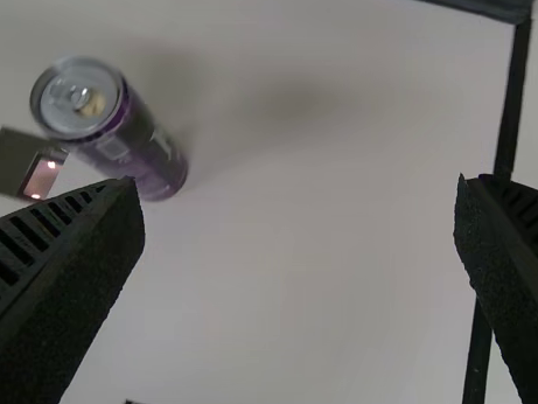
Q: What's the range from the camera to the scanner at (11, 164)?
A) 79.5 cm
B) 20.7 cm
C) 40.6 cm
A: C
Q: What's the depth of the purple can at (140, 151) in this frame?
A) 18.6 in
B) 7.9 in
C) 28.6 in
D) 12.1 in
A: D
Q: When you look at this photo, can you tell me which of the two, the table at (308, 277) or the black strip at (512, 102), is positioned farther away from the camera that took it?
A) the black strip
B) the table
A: A
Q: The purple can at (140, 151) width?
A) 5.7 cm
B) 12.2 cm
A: A
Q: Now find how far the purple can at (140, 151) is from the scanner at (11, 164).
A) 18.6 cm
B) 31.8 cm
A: A
